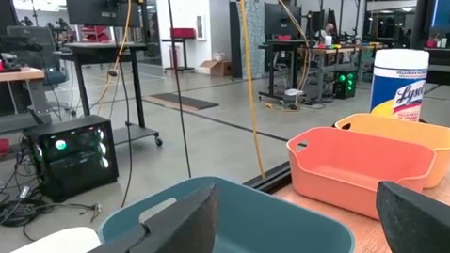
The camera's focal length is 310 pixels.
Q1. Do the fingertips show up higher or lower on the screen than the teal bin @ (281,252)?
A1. Higher

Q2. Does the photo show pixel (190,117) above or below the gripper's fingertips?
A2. Above

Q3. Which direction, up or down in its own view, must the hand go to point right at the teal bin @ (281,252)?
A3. Down

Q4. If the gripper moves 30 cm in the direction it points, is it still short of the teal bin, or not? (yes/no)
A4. No

